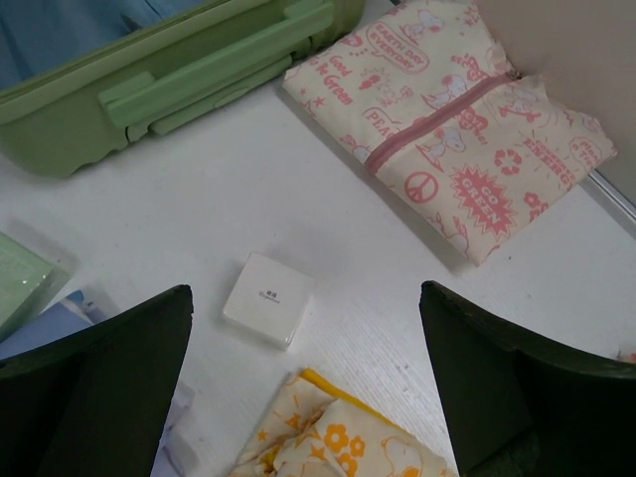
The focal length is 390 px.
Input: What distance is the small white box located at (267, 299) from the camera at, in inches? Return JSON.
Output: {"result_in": 11.8}
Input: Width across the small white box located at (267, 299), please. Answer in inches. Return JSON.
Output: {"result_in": 2.3}
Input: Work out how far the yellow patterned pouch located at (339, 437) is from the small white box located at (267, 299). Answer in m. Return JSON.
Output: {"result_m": 0.109}
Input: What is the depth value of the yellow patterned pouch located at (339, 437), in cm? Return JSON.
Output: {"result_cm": 25.8}
